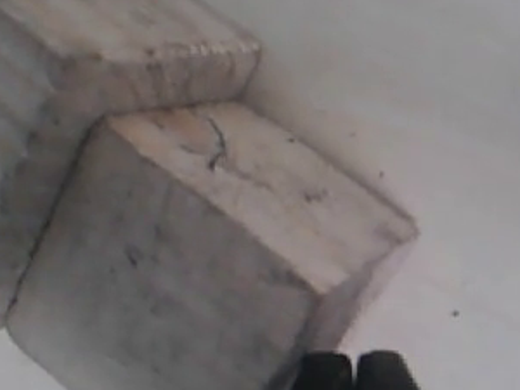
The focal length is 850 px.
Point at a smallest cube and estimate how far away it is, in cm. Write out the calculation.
Pixel: (195, 305)
Opposite edges: (74, 176), (301, 358)
Apparent span = sqrt((301 - 74)^2 + (358 - 176)^2) = 291 px
Real span ≈ 3.9 cm
Distance from the camera = focal length * real span / apparent span = 850 * 3.9 / 291 = 11.4 cm
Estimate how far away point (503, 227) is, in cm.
13.3
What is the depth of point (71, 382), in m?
0.121
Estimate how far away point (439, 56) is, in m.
0.132
